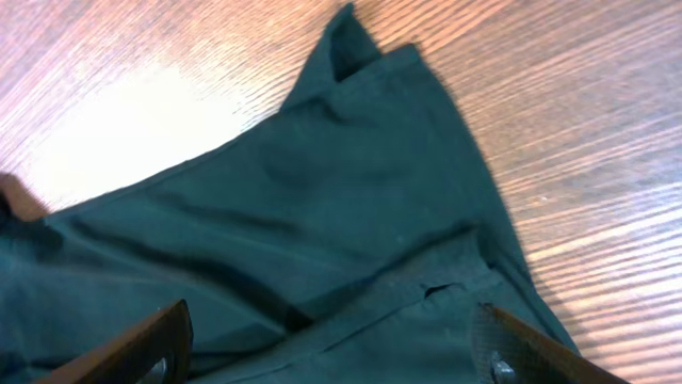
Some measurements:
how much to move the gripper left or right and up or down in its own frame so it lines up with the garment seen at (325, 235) It's 9 millimeters left and 47 millimeters down in the gripper's frame.
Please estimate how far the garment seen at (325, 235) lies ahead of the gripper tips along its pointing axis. 119 millimeters from the fingertips.
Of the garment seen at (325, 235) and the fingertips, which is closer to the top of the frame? The garment seen at (325, 235) is nearer the top of the frame than the fingertips.
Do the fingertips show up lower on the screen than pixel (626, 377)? No.
